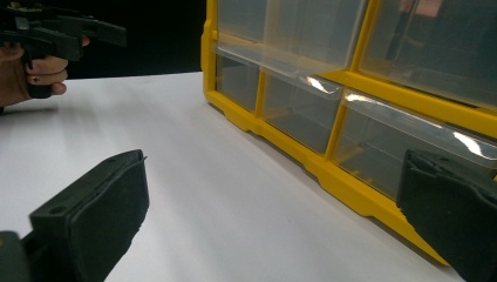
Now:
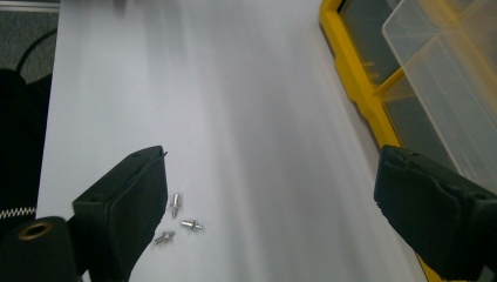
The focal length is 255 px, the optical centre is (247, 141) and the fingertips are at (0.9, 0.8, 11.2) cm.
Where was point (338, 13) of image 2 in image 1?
[216, 91]
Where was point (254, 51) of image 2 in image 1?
[160, 123]
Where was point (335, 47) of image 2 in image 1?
[221, 106]
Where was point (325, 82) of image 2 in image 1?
[222, 127]
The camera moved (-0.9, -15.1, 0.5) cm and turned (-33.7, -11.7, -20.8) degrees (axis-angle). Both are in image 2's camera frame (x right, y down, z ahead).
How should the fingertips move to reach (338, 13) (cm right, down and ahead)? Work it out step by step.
Match in image 1: (216, 91)
Lens distortion: small
Corrected for the turn = (216, 91) rotated by (33.7, 11.7, 20.8) degrees = (330, -110)
Shift in y = -110 - 13 = -123 px
Pixels from centre = -110 - 141 = -251 px
Depth = (focal length · move down - pixels from centre · move ahead) / shift = (255 · (-15.1) - (-251) · 0.5) / (-123) = (-3850.5 - (-125.5)) / (-123) = -3725 / (-123) = 30.3 cm
Right of the camera = (x - centre x) · depth / focal length = (338 - 247) · 30.3 / 255 = 10.8 cm
Down from the camera = (y - centre y) · depth / focal length = (13 - 141) · 30.3 / 255 = -15.2 cm
From the fingertips = (right, down, depth) - fingertips = (10.8, -15.2, 30.3) - (0.9, 0.8, 11.2) = (9.9, -16.0, 19.1) cm
Would the fingertips close on that exact spot? no
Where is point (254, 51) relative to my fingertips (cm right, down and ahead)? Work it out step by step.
Match in image 1: (160, 123)
Lens distortion: small
Corrected for the turn = (160, 123) rotated by (33.7, 11.7, 20.8) degrees = (246, -78)
Shift in y = -78 - 51 = -129 px
Pixels from centre = -78 - 141 = -219 px
Depth = (focal length · move down - pixels from centre · move ahead) / shift = (255 · (-15.1) - (-219) · 0.5) / (-129) = (-3850.5 - (-109.5)) / (-129) = -3741 / (-129) = 29.0 cm
Right of the camera = (x - centre x) · depth / focal length = (254 - 247) · 29.0 / 255 = 0.8 cm
Down from the camera = (y - centre y) · depth / focal length = (51 - 141) · 29.0 / 255 = -10.2 cm
From the fingertips = (right, down, depth) - fingertips = (0.8, -10.2, 29.0) - (0.9, 0.8, 11.2) = (-0.1, -11.0, 17.8) cm
Would the fingertips close on that exact spot? no
